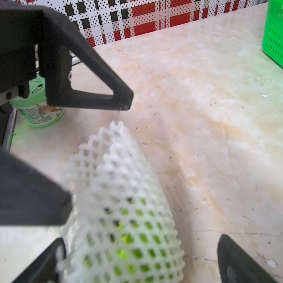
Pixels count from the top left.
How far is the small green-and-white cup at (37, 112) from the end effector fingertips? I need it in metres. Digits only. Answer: 0.245
